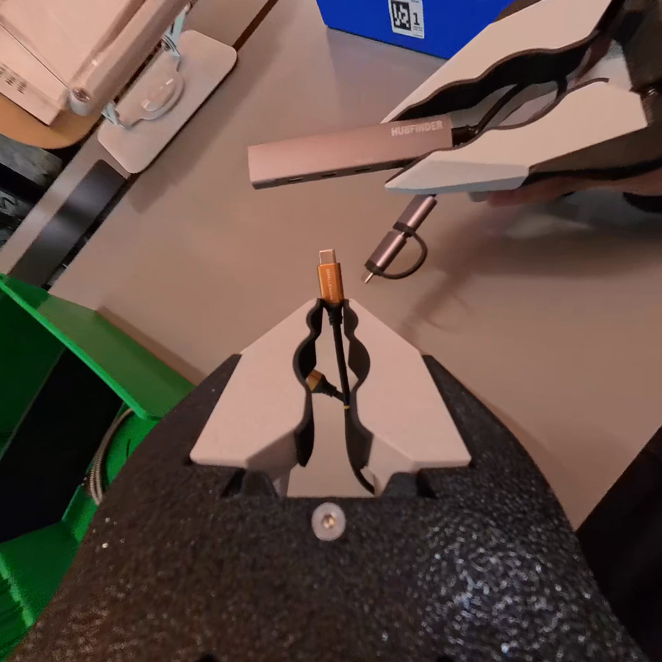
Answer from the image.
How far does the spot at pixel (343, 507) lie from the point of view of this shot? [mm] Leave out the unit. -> 52
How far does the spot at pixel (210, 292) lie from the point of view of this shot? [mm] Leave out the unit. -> 299
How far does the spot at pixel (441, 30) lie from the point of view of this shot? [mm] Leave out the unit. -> 255
